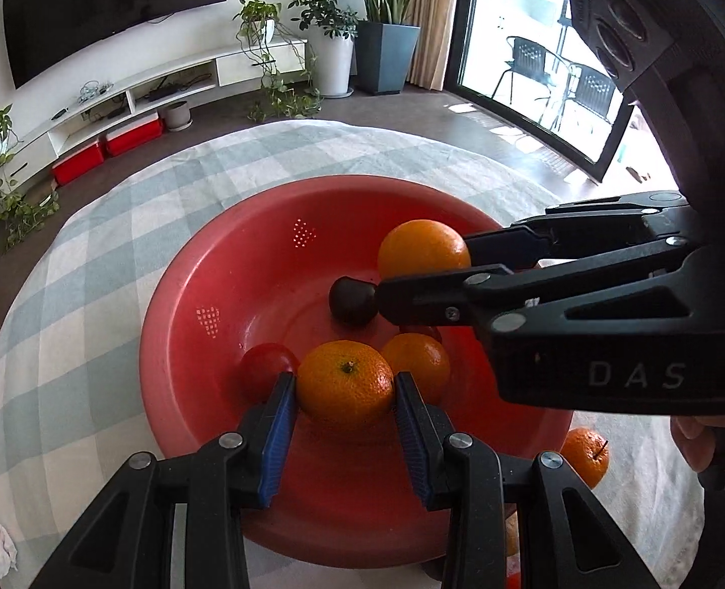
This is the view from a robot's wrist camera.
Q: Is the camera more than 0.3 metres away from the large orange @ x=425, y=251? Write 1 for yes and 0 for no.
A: 0
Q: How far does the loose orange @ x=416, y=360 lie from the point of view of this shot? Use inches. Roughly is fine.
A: ~5 inches.
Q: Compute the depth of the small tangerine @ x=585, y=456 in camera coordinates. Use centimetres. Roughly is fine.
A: ~11 centimetres.
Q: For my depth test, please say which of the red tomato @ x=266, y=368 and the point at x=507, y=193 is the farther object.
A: The point at x=507, y=193.
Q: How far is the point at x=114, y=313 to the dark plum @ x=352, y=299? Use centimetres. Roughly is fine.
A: ~17 centimetres.
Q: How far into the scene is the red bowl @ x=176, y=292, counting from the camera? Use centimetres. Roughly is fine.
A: ~12 centimetres.
